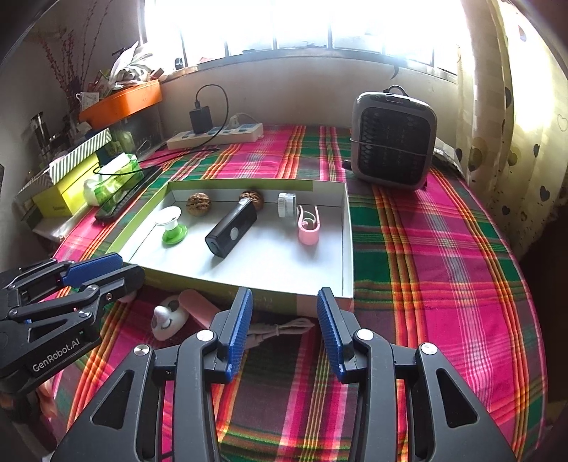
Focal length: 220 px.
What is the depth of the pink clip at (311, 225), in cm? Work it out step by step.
Real size ≈ 2.3 cm
Endpoints: (298, 225), (320, 225)
Apparent size = 320 - 298 = 22 px
Distance = focal length * real size / apparent size = 220 * 2.3 / 22 = 23.0 cm
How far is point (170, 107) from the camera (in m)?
0.530
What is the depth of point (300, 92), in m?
0.471
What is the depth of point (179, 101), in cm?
51.6
